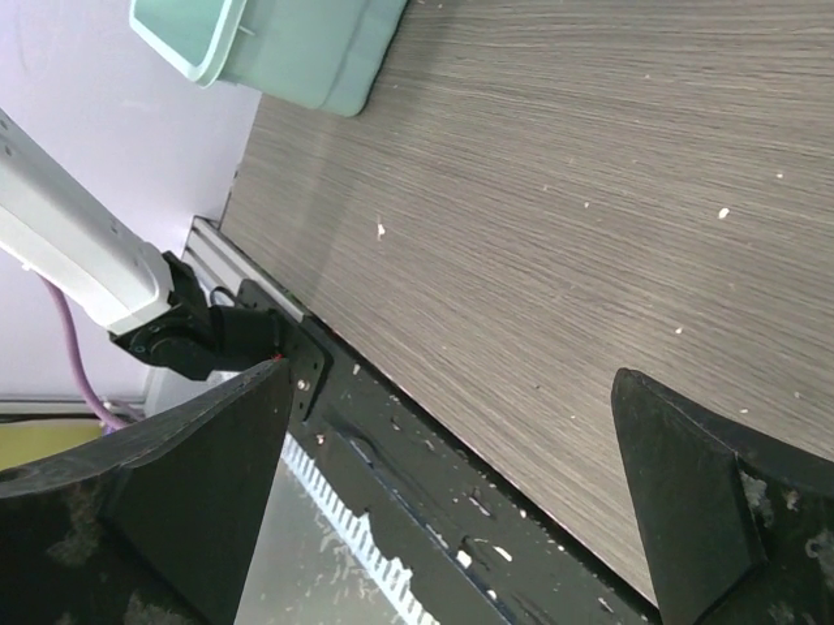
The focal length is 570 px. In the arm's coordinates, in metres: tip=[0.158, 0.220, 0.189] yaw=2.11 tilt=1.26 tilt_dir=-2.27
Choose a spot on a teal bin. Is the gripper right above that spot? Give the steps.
Teal bin: pixel (300, 48)
Spot straight below the gripper: (711, 410)
Error right in the picture: about -0.251 m
Error up in the picture: about 0.285 m
Picture right, in the arm's axes = (cos(yaw), sin(yaw)) = (cos(2.11), sin(2.11)) = (-0.513, 0.858)
Picture up, in the arm's axes = (-sin(yaw), cos(yaw)) = (-0.858, -0.513)
Move = error right * picture right + error up * picture up = -0.251 * (-0.513, 0.858) + 0.285 * (-0.858, -0.513) = (-0.116, -0.362) m
New position = tip + move = (0.158, 0.220) + (-0.116, -0.362) = (0.042, -0.142) m
Distance to move = sqrt((-0.116)^2 + (-0.362)^2) = 0.380 m
Lined up (within 0.02 m)? 0.380 >= 0.02, so no
